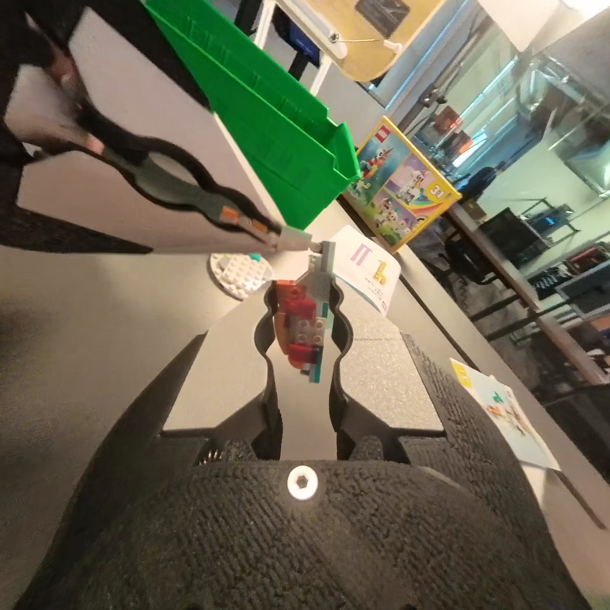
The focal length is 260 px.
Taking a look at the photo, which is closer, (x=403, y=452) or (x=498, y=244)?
(x=403, y=452)

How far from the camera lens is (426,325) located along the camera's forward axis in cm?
41.0

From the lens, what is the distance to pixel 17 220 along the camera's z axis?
0.278 feet

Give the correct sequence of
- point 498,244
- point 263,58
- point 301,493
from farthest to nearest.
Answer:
point 498,244, point 263,58, point 301,493

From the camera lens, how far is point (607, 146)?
4122 millimetres

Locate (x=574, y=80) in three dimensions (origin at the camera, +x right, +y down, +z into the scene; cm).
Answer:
(373.2, -311.6, 354.8)

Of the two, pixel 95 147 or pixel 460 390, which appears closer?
pixel 460 390

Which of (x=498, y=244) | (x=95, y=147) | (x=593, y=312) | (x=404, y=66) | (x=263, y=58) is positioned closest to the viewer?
(x=95, y=147)

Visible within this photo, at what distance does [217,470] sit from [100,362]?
12.6cm

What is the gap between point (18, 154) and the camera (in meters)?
0.082

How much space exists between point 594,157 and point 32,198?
6835 mm

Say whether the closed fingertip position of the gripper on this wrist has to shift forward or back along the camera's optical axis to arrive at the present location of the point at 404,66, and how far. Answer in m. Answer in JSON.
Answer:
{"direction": "forward", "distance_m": 3.662}

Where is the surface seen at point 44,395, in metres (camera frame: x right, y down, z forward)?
(-0.120, 0.042, 0.119)

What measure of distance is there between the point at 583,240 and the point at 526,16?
19.504ft

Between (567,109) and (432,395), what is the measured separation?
6762 millimetres

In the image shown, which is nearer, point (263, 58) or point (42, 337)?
point (42, 337)

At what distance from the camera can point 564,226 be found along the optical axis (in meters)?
4.574

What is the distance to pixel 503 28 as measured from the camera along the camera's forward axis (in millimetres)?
491

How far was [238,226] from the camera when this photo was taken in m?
0.130

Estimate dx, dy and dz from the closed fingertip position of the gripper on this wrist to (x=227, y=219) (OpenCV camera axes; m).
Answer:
(-0.038, -0.029, -0.027)

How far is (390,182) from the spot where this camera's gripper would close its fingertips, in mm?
404

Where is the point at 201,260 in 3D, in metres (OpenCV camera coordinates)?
(-0.088, -0.038, 0.217)

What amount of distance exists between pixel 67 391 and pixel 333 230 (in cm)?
36.3

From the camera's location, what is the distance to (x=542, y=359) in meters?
3.992

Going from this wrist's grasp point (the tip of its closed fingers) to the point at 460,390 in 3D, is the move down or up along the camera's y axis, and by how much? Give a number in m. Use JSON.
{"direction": "down", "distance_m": 0.038}

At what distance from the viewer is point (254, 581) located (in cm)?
3.9

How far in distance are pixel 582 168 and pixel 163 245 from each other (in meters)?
6.755
